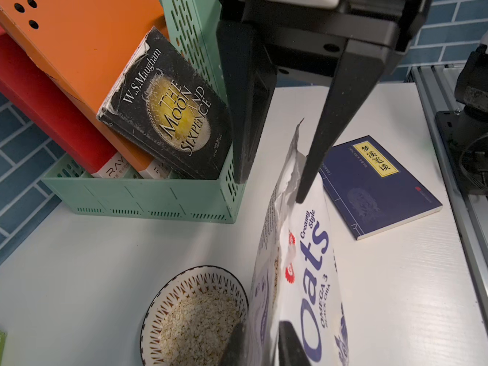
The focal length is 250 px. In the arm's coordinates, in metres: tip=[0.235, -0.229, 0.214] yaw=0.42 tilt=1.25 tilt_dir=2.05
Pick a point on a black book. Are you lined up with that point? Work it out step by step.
Black book: at (162, 108)
Going straight down, the gripper lands at: (263, 326)
Error right in the image ≈ -0.141 m
Error up in the image ≈ 0.266 m
Image right, in the arm's axes = (cos(yaw), sin(yaw)) = (cos(0.42), sin(0.42)) = (0.913, 0.408)
Image up, in the arm's axes = (-sin(yaw), cos(yaw)) = (-0.408, 0.913)
Move = error right × image right + error up × image up = -0.141 × (0.913, 0.408) + 0.266 × (-0.408, 0.913) = (-0.237, 0.185) m
Goal = tip + move = (0.235, -0.229) + (-0.237, 0.185) = (-0.002, -0.044) m
Distance to move = √((-0.237)² + 0.185²) = 0.301 m
Lined up (within 0.02 m)? 0.301 ≥ 0.02, so no
